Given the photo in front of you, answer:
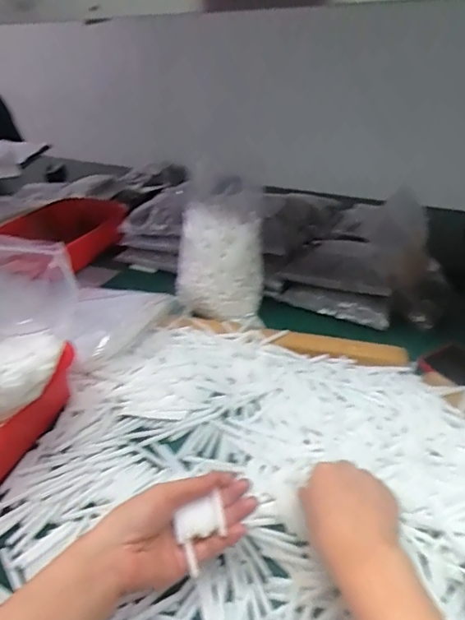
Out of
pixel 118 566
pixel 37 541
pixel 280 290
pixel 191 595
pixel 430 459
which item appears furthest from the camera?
pixel 280 290

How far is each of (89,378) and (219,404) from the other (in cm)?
18.5

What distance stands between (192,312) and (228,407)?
0.184 m

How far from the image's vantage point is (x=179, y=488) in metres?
0.391

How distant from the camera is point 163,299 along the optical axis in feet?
2.252

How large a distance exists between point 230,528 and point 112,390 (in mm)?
289

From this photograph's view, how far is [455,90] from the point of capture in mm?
864

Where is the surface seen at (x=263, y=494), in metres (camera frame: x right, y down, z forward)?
(0.031, 0.187, 0.475)

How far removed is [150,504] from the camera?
0.371 meters

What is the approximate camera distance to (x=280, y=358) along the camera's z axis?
0.646m

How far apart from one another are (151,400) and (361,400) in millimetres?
267

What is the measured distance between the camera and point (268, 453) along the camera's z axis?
1.695 feet

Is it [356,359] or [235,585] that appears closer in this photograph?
[235,585]

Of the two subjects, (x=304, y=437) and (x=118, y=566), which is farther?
(x=304, y=437)

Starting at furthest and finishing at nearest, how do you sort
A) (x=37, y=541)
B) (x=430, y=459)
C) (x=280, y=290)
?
(x=280, y=290) > (x=430, y=459) > (x=37, y=541)

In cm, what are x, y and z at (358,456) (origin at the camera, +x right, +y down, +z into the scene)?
(13.6, 15.9, 50.8)

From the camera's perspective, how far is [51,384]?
0.549m

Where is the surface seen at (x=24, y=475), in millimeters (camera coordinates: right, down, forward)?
(-227, 181, 512)

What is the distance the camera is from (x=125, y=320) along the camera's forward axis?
25.86 inches

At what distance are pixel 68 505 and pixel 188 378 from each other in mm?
220

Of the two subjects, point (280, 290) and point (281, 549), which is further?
point (280, 290)

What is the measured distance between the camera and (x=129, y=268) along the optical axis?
955mm

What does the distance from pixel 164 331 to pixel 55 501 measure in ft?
0.937
